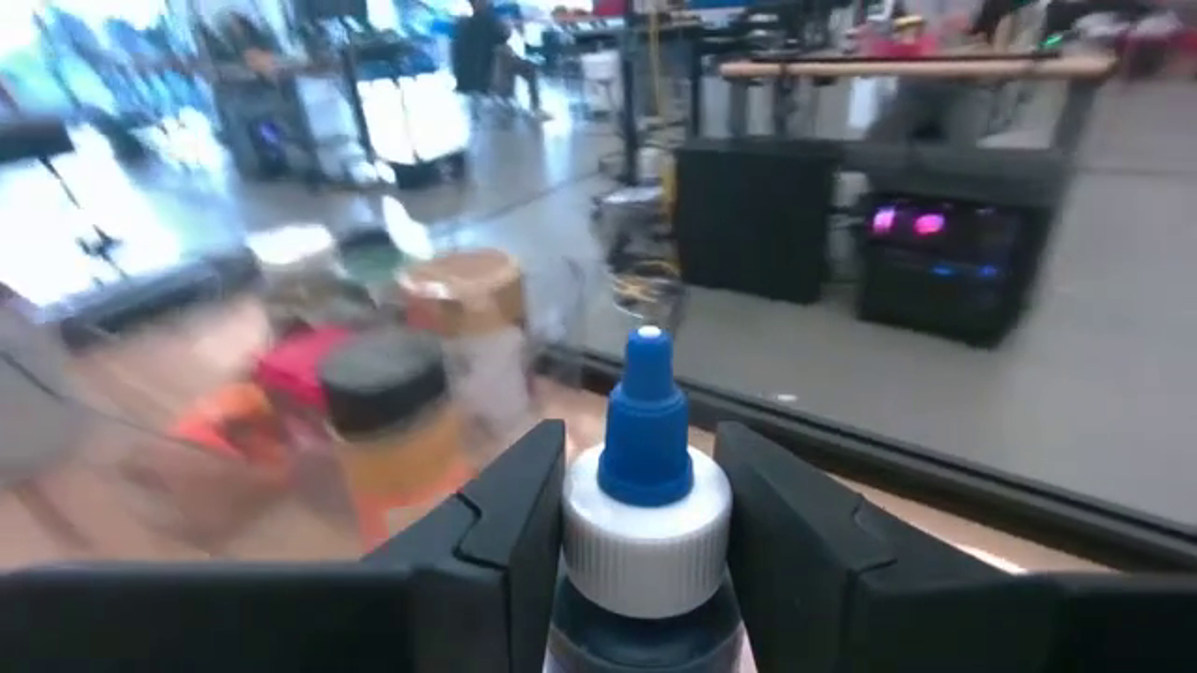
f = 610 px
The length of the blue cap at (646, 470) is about 25 mm.
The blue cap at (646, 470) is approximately 11 mm in width.
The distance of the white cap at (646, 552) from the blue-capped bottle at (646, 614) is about 10 mm.
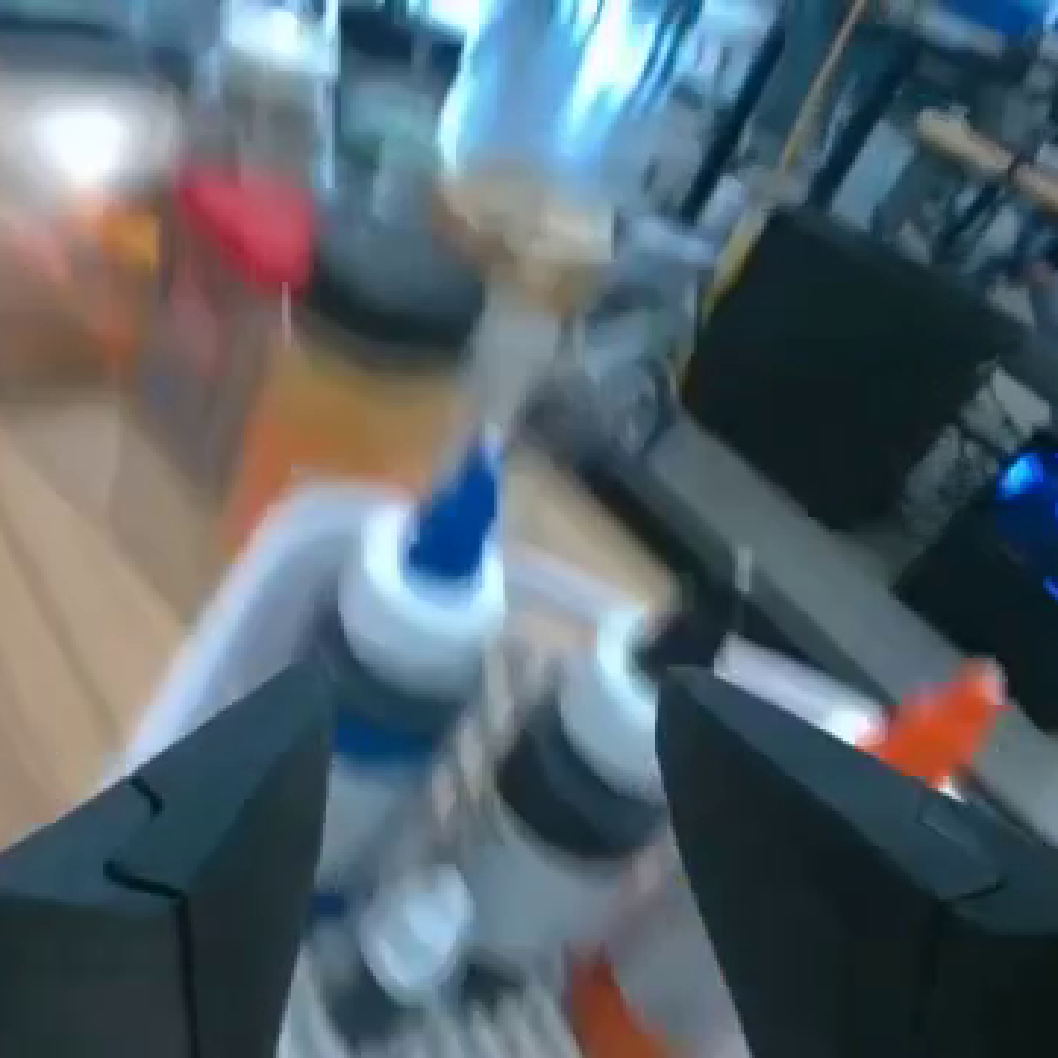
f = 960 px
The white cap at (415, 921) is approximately 24 mm in width.
